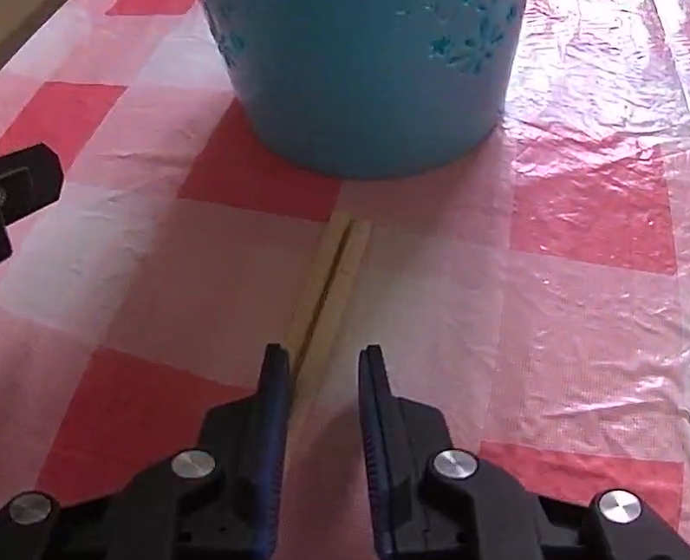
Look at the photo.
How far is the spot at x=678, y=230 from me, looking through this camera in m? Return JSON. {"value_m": 0.148}
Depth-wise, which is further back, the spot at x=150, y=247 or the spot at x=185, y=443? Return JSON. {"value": "spot at x=150, y=247"}
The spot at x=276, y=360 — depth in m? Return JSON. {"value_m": 0.117}
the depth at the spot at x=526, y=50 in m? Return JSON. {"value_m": 0.200}
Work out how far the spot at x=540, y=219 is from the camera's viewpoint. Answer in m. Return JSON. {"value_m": 0.156}
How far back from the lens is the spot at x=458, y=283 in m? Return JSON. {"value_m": 0.148}
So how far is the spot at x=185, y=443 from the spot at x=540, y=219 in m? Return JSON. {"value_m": 0.121}
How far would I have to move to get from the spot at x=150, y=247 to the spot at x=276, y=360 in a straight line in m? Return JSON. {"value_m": 0.073}
